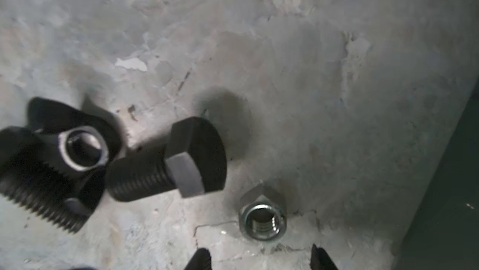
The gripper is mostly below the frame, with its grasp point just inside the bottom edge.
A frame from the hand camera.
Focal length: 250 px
(1) Across and up/down, how far is the silver nut at (261, 216) from where the TCP is pointing in inches?
Solution: right 0.2 inches; up 0.3 inches
(2) How far is the black bolt at (187, 164) from the end of the gripper fingers in inches?
Solution: approximately 1.8 inches
(3) Distance from the jaw tips to the silver nut at (261, 216) along the approach axis in inches?
Solution: approximately 0.5 inches
